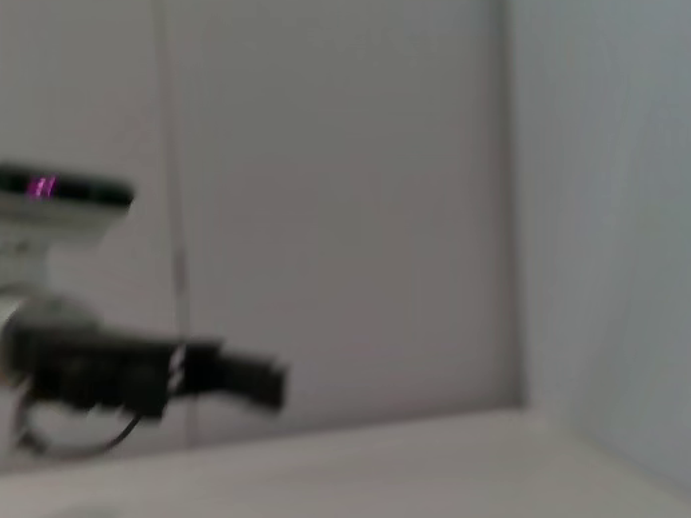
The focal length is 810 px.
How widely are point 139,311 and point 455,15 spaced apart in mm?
445

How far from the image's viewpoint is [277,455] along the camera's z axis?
80.9 cm

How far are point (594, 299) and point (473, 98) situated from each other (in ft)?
0.819

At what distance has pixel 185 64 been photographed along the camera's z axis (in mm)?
785

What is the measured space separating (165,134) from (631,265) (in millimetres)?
450

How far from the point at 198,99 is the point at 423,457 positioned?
416 millimetres

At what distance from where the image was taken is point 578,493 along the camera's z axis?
0.706 metres

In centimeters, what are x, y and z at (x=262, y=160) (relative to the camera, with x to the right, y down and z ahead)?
(-8.4, -10.0, 82.0)

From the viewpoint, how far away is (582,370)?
2.626 feet

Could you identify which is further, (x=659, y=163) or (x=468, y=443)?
(x=468, y=443)

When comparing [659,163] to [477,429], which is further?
[477,429]

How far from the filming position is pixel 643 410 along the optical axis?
0.712 metres

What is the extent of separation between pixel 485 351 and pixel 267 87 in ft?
1.247

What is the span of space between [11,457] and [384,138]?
492mm

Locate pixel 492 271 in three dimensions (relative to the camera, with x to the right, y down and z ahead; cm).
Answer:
(16.3, 1.4, 90.2)

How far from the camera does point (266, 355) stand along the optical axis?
0.857 metres

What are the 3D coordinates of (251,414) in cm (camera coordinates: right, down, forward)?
(-10.0, 16.6, 86.6)

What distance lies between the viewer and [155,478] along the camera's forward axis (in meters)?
0.757

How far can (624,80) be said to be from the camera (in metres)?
0.673

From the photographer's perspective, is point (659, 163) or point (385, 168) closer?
point (659, 163)

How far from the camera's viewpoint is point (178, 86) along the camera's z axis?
787 mm
